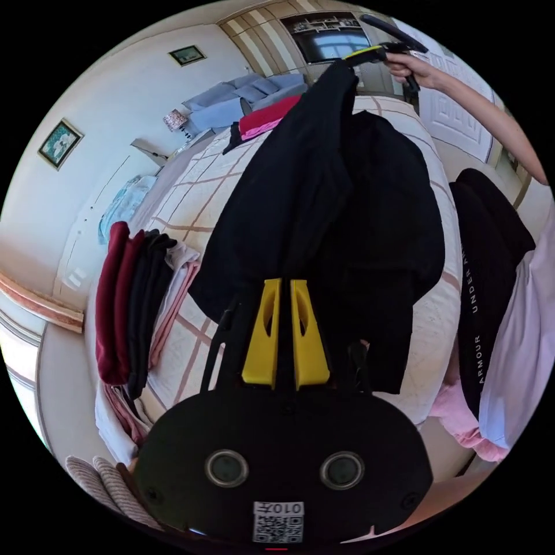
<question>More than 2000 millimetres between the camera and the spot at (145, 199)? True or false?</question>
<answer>False.</answer>
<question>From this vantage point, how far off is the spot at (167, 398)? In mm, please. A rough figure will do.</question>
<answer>217</answer>
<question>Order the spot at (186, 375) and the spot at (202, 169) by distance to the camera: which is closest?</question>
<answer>spot at (186, 375)</answer>
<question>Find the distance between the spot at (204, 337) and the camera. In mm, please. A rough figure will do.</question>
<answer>227</answer>
